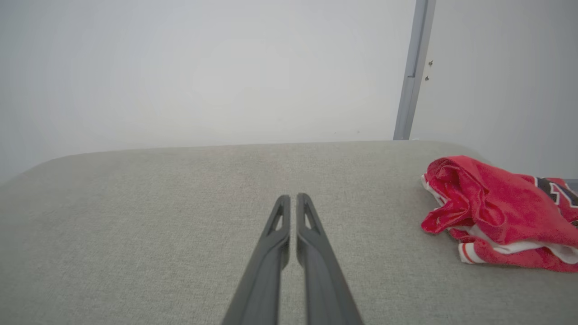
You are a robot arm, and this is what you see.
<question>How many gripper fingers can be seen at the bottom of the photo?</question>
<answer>Two fingers.</answer>
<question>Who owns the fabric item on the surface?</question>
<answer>I can't tell from the photo who owns it.</answer>
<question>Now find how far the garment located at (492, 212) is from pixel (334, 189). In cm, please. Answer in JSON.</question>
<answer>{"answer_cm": 17.5}</answer>
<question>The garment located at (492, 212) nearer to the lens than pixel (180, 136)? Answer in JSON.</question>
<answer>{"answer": true}</answer>
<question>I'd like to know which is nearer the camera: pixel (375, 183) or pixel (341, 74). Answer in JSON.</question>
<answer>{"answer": "pixel (375, 183)"}</answer>
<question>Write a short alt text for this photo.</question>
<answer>A robot gripper points across a bare grey surface with a crumpled red and white cloth item on the right.</answer>
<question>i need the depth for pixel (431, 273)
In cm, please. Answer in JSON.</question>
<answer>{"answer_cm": 21.7}</answer>
